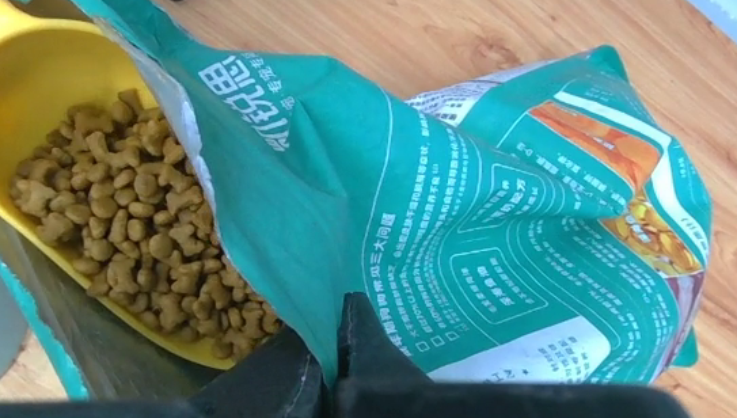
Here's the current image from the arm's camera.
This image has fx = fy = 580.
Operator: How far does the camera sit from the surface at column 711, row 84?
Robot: About 48.5 cm
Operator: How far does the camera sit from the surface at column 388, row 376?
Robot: About 8.7 cm
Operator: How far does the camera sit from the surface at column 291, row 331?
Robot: About 11.1 cm
